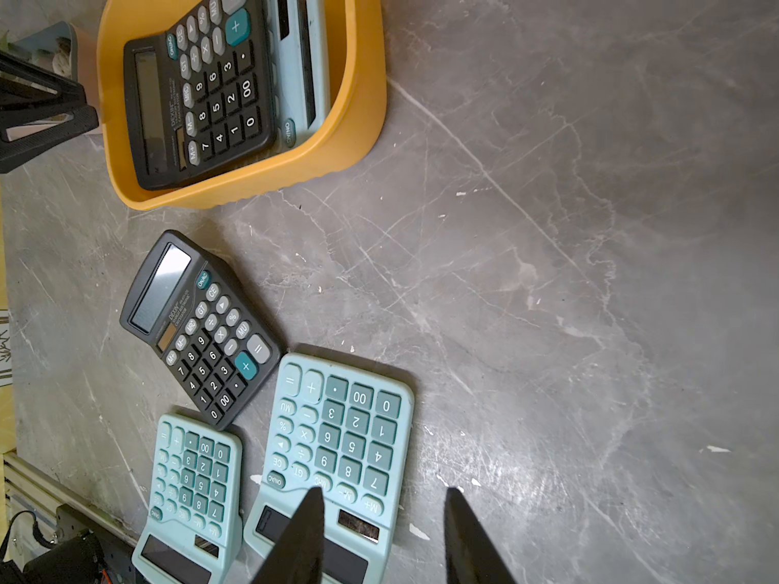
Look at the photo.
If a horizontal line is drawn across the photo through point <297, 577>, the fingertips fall above it.
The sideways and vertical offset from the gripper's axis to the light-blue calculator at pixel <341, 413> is 0.027 m left and 0.094 m down.
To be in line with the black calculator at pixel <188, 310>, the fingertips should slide 0.179 m left.
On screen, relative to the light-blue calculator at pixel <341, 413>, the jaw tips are lower.
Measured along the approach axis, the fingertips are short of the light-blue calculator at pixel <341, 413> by 0.138 m.
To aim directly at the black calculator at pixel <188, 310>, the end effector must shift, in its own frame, down.
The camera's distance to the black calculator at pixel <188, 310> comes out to 0.324 m.
